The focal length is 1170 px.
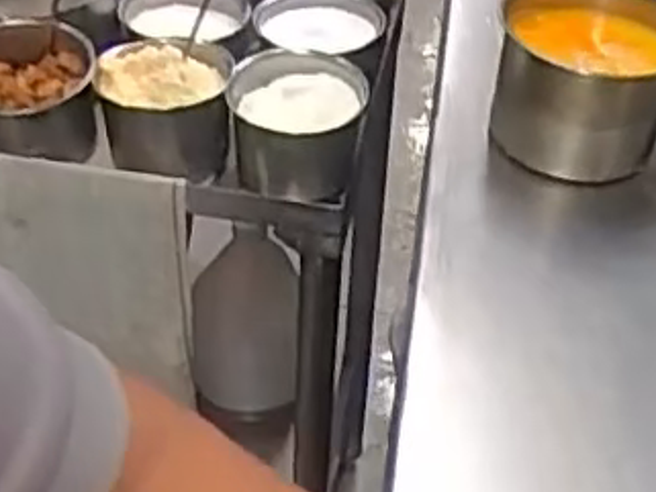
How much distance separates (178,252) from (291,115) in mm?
155

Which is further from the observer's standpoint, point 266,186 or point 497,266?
point 266,186

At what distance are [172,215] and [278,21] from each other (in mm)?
247

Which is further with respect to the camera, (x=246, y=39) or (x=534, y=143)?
(x=246, y=39)

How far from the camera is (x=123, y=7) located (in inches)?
45.24

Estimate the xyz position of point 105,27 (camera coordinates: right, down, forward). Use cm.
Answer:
(-21.3, -20.9, 112.4)

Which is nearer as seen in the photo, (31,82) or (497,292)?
(497,292)

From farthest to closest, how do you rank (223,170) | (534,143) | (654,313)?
(223,170) > (534,143) > (654,313)

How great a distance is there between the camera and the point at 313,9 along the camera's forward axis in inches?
44.76

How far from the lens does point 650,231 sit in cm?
92.4

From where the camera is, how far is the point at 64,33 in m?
1.052

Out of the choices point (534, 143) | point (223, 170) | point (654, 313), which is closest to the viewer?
point (654, 313)

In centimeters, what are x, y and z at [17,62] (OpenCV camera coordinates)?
(-27.8, -16.5, 105.3)

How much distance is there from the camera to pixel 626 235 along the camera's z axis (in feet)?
3.024

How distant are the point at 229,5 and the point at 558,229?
41.5 cm

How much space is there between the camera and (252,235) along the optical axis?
1433 millimetres

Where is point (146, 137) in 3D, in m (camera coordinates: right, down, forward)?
(-0.160, -0.095, 1.031)

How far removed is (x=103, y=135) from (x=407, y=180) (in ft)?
5.339

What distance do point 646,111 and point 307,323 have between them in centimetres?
37.2

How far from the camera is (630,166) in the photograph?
93.9cm

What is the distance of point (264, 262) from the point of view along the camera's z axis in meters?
1.435

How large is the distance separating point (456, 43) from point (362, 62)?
11.1 cm

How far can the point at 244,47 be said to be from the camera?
1.108 m
